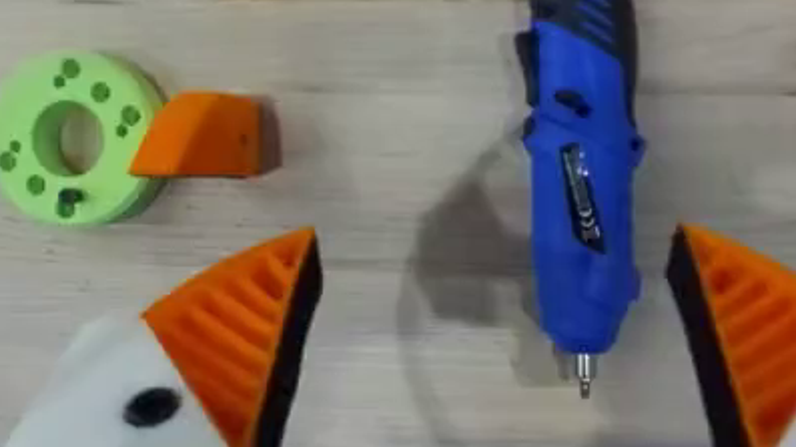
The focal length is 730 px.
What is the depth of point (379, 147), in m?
0.372
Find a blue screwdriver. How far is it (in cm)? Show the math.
Pixel: (580, 123)
Edges: (531, 155), (643, 147)
Size in the image = √((643 - 531)² + (155 - 147)²) = 112 px
Actual size ≈ 5.3 cm
Distance = focal length · actual size / size in the image = 730 · 5.3 / 112 = 34.5 cm
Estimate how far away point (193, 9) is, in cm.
37.6
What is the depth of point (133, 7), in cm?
37.8
